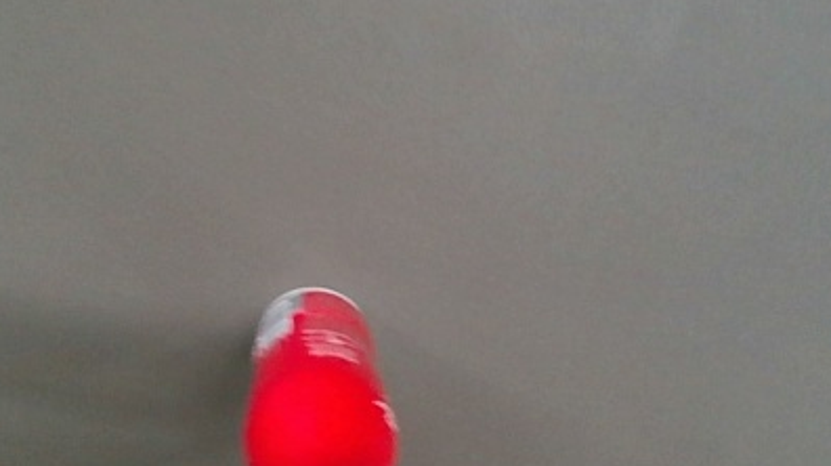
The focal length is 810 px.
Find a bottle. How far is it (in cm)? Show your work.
Location: (320, 435)
Opposite edges: (246, 447), (392, 462)
Size in pixels = sqrt((392 - 246)^2 + (462 - 447)^2) = 147 px
Physical size ≈ 4.7 cm
Depth = focal length * physical size / size in pixels = 810 * 4.7 / 147 = 25.9 cm
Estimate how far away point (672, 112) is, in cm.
35.5
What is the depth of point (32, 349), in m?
0.368
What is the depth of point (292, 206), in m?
0.357
